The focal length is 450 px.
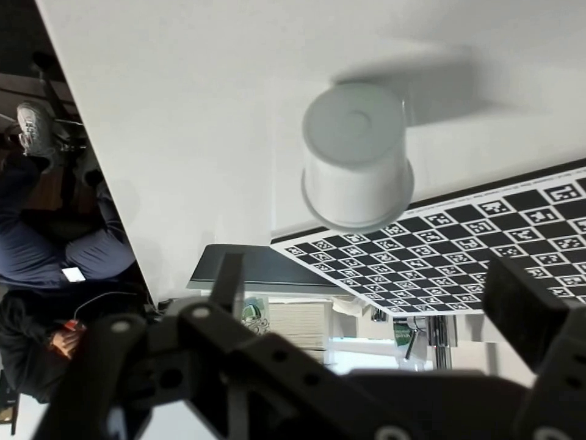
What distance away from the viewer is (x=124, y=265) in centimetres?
169.7

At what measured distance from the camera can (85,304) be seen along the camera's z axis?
1740 mm

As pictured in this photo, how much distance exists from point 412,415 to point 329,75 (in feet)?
0.40

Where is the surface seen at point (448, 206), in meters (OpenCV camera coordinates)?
(0.105, -0.009, 0.308)

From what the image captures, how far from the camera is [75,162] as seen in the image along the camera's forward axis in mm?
1934

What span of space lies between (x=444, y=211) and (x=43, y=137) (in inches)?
70.11

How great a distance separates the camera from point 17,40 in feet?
5.05

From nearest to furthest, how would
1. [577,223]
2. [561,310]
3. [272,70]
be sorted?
[561,310], [272,70], [577,223]

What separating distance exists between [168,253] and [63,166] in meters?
1.62

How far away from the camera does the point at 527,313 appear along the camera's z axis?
134 millimetres

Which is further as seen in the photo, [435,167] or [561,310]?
[435,167]

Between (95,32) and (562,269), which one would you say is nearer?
(95,32)

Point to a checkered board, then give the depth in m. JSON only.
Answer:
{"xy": [496, 239], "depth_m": 0.331}

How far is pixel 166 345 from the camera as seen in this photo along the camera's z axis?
0.11 metres

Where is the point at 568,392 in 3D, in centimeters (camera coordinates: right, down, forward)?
(4.9, 3.1, 8.2)

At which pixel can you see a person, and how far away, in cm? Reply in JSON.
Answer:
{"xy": [50, 250], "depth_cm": 160.9}

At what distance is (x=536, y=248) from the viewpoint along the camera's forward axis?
0.33 meters

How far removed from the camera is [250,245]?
503 millimetres

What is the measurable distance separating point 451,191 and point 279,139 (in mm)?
138
